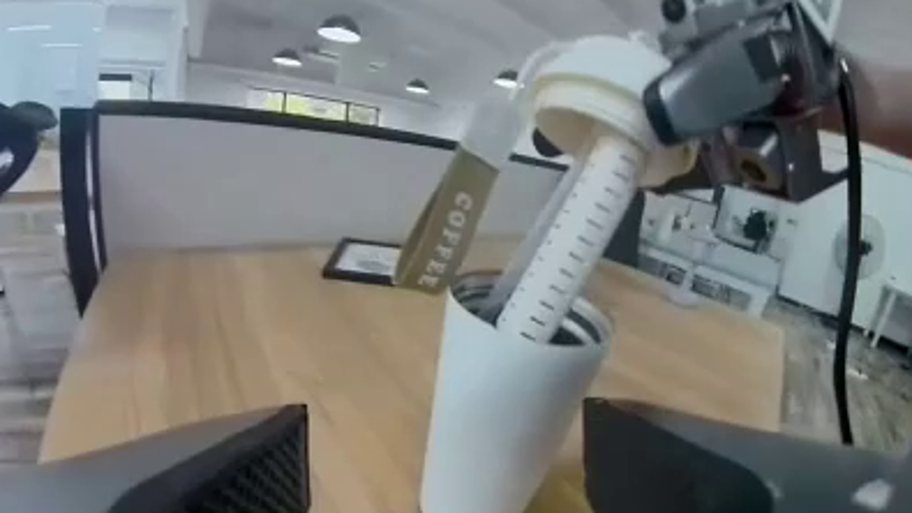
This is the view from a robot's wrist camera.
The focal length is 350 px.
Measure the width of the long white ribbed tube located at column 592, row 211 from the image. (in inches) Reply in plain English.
To grasp the long white ribbed tube located at column 592, row 211, the gripper must open about 0.9 inches.
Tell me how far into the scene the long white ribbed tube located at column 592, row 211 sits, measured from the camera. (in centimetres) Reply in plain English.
From the viewpoint of this photo, the long white ribbed tube located at column 592, row 211 is 13.2 centimetres away.
